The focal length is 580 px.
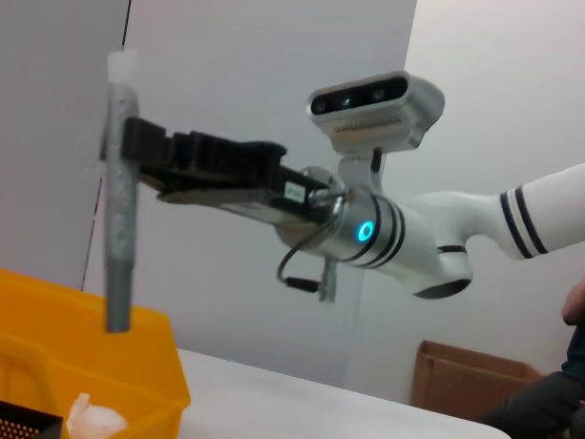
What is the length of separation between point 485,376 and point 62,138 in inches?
90.85

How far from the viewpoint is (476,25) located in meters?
2.460

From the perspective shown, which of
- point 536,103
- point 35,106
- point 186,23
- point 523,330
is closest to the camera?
point 35,106

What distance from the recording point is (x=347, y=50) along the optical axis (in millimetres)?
850

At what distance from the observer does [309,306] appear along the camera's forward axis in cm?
86.9

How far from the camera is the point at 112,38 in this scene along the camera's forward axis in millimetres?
815

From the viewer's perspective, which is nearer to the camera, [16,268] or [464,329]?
[16,268]

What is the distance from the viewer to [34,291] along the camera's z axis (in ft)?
1.649

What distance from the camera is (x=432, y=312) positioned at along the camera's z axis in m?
2.881

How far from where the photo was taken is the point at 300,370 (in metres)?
0.874

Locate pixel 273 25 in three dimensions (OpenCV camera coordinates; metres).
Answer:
(-0.028, -0.281, 0.848)

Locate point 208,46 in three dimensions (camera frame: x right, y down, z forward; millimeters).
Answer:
(-122, -251, 848)

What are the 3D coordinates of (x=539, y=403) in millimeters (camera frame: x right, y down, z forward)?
(789, 588, 1882)

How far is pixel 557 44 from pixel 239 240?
83.56 inches

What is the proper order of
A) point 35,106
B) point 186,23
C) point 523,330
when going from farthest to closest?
1. point 523,330
2. point 186,23
3. point 35,106

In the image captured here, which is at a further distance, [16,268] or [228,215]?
[228,215]

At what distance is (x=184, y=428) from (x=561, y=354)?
2.752m

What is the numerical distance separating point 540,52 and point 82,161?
221.0 centimetres

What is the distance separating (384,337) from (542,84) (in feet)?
4.449

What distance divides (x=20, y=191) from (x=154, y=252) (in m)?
0.235

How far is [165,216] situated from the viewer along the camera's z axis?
33.87 inches

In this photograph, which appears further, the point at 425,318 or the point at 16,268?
the point at 425,318

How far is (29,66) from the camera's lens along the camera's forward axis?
25.40 inches
